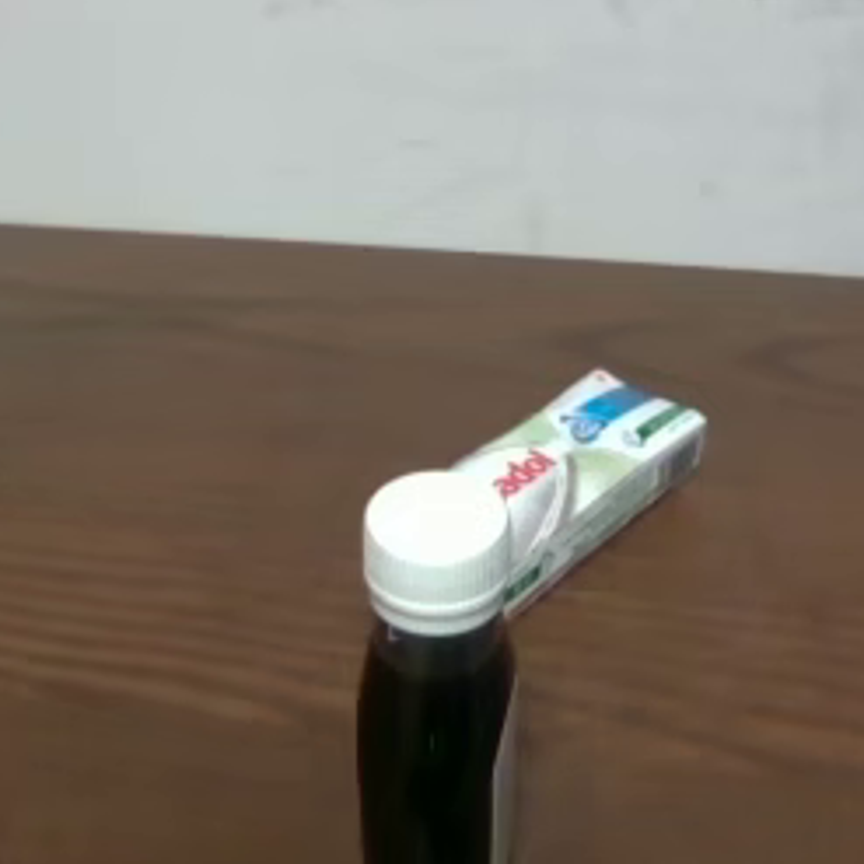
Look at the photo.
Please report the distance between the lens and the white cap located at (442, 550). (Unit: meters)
Approximately 0.226 m
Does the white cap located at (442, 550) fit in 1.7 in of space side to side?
Yes
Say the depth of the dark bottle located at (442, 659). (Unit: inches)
Approximately 9.2 in
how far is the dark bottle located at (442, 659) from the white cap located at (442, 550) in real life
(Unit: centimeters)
Approximately 2.4 cm
